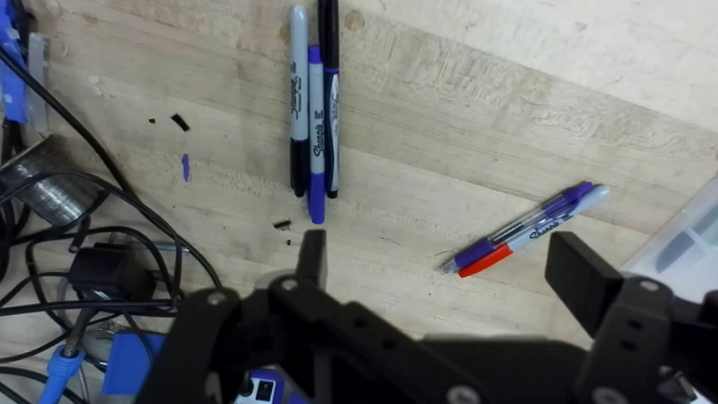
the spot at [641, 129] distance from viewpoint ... 0.291 m
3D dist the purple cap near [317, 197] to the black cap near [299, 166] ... 0.030 m
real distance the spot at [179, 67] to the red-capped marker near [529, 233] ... 0.286 m
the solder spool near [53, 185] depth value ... 0.282 m
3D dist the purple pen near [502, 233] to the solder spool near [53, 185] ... 0.336 m
